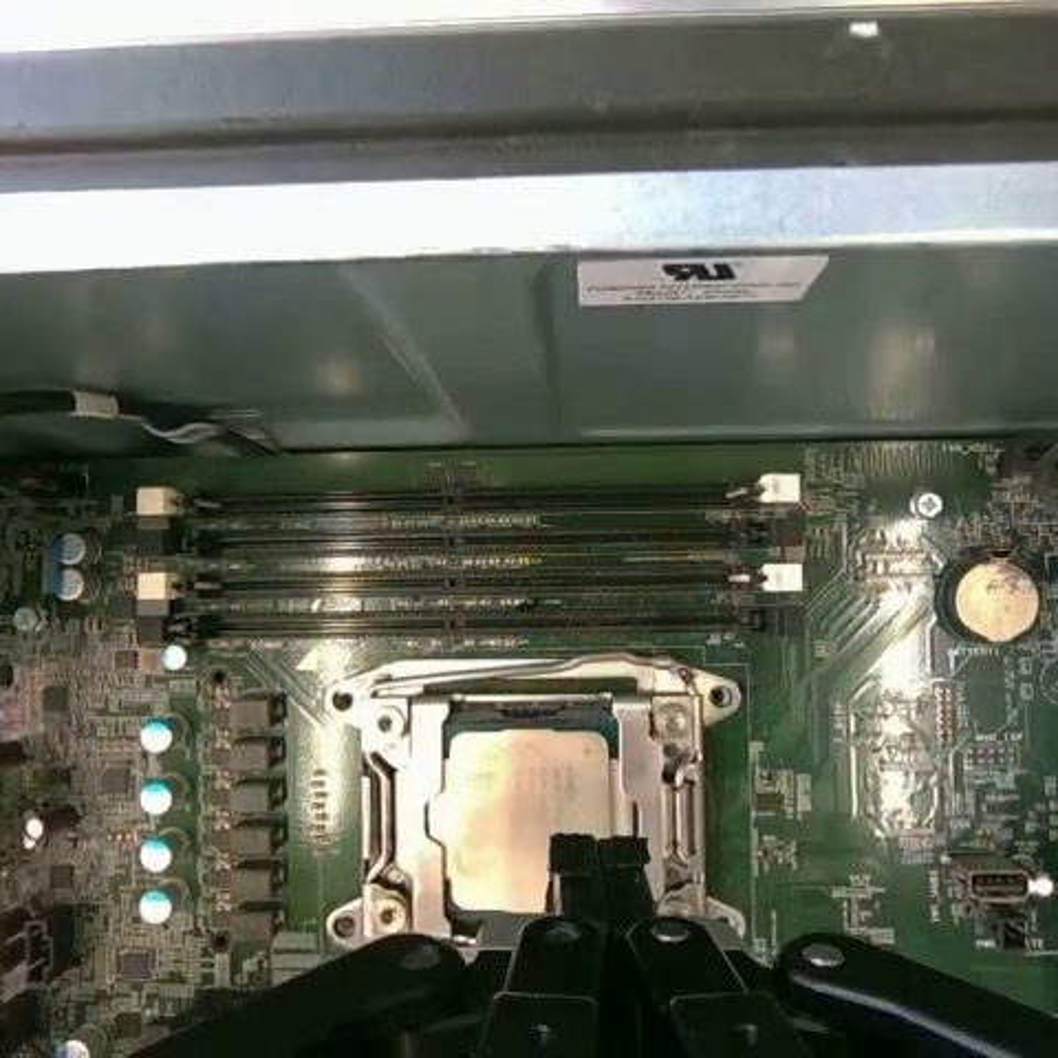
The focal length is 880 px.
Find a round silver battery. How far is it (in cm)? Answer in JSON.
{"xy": [988, 598], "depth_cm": 20.9}
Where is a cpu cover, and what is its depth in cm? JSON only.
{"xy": [677, 752], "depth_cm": 21.0}
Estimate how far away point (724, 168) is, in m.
0.072
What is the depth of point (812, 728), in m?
0.215
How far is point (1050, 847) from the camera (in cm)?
21.2
